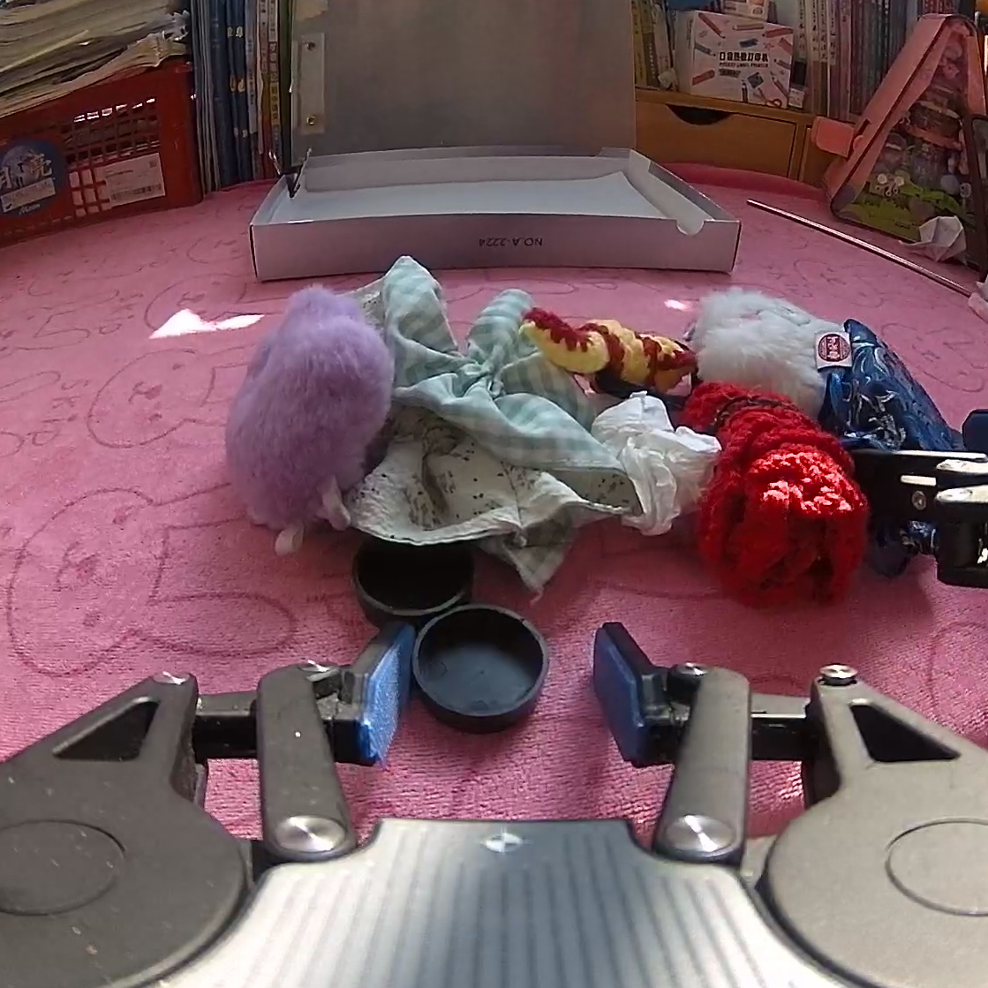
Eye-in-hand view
straight-line distance the red crate at (111,149) to the purple fluffy toy at (308,412)	533mm
true length of the purple fluffy toy	72mm
